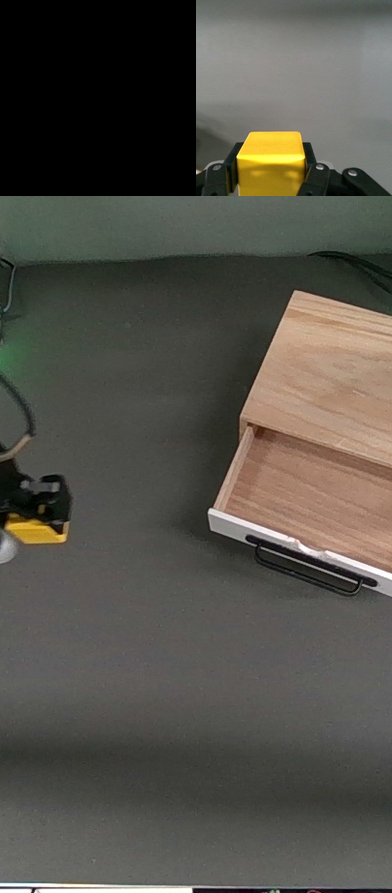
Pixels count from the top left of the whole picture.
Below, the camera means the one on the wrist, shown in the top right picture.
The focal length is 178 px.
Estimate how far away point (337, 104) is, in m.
0.491
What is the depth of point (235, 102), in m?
0.532
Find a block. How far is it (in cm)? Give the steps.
Pixel: (270, 161)
Edge pixels: (237, 165), (305, 165)
Size in the image = 305 - 237 = 68 px
Real size: about 4.8 cm
Depth = focal length * real size / size in the image = 178 * 4.8 / 68 = 12.6 cm
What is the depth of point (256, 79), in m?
0.511
